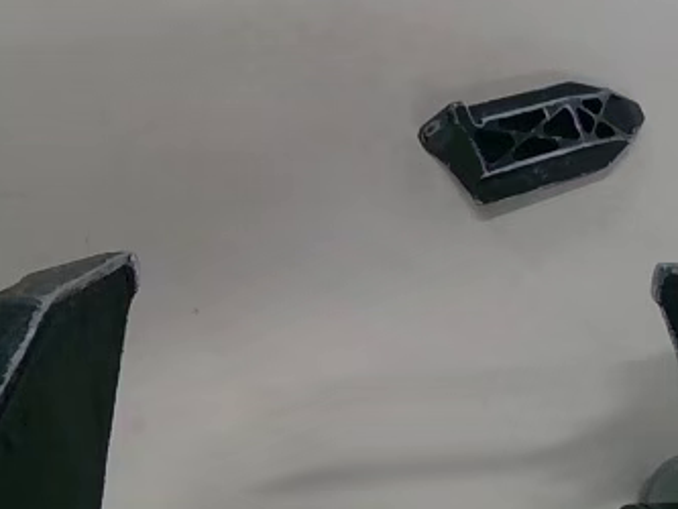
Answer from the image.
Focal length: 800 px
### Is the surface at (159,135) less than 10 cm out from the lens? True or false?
False

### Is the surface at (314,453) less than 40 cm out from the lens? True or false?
True

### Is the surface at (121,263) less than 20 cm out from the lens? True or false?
True

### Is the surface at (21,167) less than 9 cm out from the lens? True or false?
False

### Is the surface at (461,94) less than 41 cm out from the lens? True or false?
True

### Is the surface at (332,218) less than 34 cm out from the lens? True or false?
True

